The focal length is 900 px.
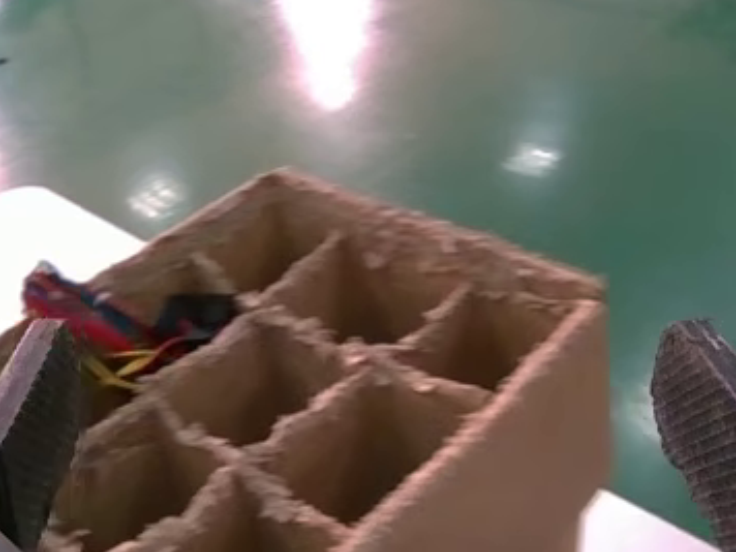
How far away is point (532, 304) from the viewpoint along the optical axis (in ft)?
1.688

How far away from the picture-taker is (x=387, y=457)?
51.1 cm

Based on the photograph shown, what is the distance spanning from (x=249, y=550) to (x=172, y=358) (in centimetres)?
13.1

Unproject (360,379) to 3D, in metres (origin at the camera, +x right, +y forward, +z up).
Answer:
(-0.005, 0.480, -0.055)

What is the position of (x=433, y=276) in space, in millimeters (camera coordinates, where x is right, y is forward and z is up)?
(39, 557, 0)

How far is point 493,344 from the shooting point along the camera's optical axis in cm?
54.8

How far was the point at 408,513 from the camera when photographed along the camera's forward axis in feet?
1.260

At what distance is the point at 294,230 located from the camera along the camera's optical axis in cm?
63.1

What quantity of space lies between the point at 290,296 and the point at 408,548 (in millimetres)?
209

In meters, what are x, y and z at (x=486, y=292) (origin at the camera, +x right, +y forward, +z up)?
(0.068, 0.532, -0.010)

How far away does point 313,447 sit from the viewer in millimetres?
469

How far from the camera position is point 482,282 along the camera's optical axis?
533 millimetres

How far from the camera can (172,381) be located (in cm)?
49.5

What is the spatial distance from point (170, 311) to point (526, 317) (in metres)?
0.211

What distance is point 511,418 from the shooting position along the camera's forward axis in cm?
43.1

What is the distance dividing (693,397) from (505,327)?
15.65 inches
